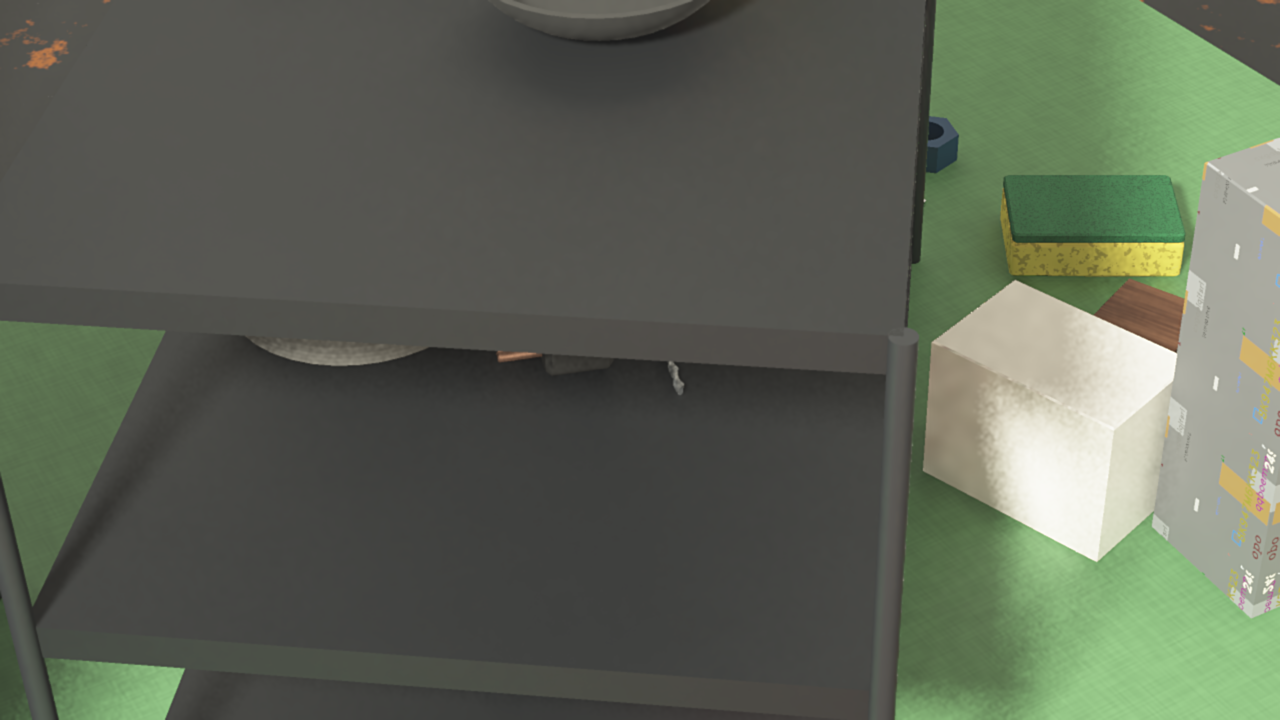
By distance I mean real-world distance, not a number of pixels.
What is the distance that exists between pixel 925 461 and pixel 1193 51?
17.16 inches

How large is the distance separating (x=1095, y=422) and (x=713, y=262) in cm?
34.8

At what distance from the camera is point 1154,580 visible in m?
1.046

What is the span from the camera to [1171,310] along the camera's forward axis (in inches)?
44.54

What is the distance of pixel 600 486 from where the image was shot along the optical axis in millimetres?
859

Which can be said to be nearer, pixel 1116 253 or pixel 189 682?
pixel 189 682

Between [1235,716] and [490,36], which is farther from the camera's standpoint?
[1235,716]

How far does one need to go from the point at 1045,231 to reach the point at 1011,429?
195 millimetres

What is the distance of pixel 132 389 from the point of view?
1172mm

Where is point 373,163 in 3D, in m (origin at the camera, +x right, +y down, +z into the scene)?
(-0.086, -0.064, 0.767)

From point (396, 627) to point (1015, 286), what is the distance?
40.8cm

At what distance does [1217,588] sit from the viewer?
3.416 ft

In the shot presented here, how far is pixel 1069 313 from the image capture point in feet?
3.534

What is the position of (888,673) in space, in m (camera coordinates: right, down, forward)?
(0.080, 0.101, 0.763)

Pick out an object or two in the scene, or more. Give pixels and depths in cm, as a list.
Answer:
- box (1050, 417): 103.3 cm

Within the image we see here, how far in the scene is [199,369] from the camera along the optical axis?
92.1cm

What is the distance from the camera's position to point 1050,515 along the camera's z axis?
1062mm

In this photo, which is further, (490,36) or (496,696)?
(496,696)
